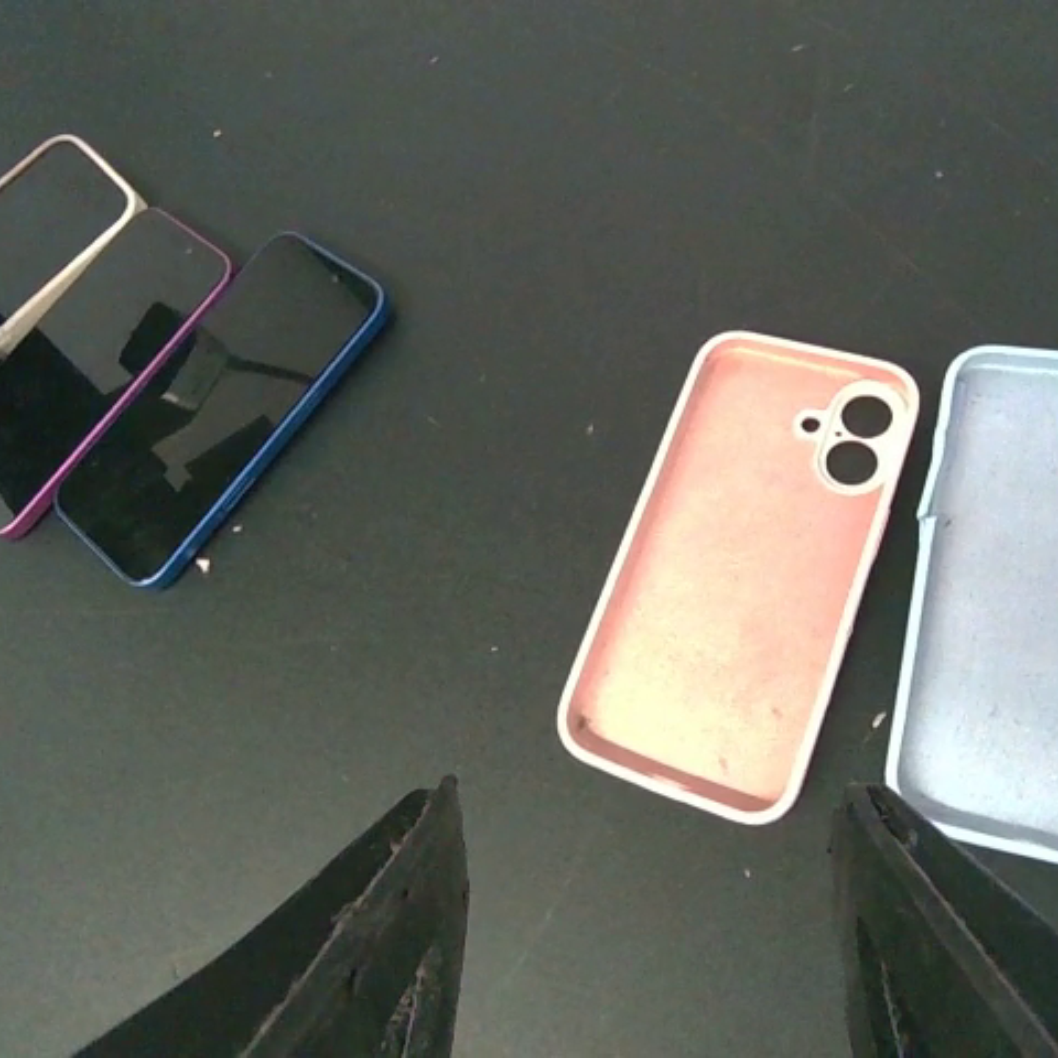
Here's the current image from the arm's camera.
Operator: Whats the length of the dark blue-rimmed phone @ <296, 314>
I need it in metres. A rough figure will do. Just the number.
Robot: 0.15
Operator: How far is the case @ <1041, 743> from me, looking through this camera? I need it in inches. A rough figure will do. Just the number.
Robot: 9
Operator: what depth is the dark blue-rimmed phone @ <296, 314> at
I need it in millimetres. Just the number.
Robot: 342
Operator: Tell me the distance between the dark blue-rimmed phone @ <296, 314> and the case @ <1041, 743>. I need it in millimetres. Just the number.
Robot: 304
